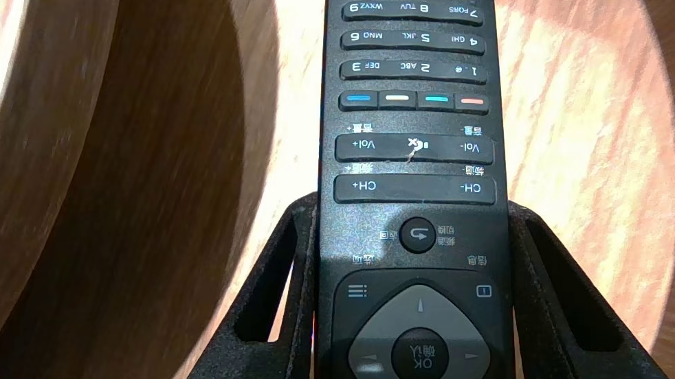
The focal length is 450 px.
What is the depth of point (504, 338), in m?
0.090
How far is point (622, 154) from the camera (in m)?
0.163
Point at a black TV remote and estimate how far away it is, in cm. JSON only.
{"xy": [414, 338], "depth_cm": 8.9}
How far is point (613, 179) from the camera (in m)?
0.163
